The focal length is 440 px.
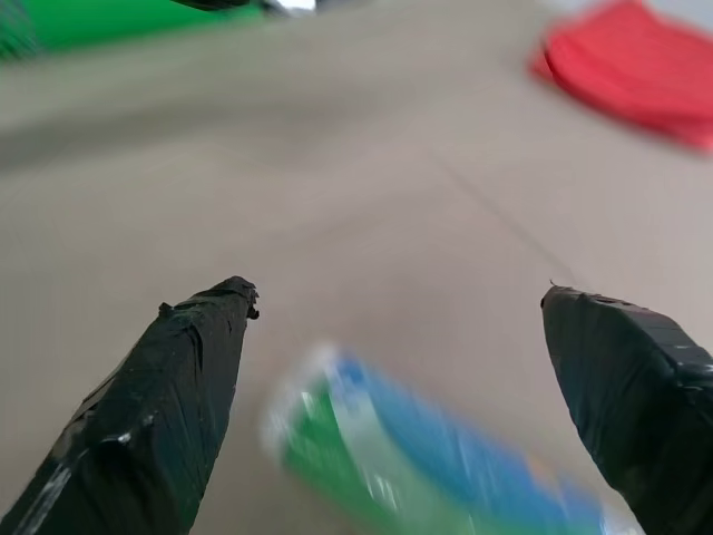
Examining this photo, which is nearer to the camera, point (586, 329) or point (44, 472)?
point (44, 472)

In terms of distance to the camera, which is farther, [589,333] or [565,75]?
[565,75]

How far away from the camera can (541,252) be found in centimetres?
29.1

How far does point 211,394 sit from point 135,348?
16mm

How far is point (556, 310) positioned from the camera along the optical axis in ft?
0.32

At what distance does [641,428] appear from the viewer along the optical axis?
0.220 feet

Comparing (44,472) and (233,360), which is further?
(233,360)

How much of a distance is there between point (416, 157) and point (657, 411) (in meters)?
0.32

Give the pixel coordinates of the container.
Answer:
[429, 464]

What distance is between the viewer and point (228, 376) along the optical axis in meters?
0.09

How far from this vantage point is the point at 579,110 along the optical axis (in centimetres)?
43.3

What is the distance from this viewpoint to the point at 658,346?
0.07m

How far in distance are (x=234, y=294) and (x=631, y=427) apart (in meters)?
0.08

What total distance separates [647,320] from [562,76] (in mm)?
467

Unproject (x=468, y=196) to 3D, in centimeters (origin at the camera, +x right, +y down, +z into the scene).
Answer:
(8.8, -5.3, 32.8)

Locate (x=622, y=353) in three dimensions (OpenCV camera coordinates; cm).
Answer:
(4.5, 1.4, 7.2)

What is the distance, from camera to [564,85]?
1.492 feet

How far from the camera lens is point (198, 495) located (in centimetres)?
7.1
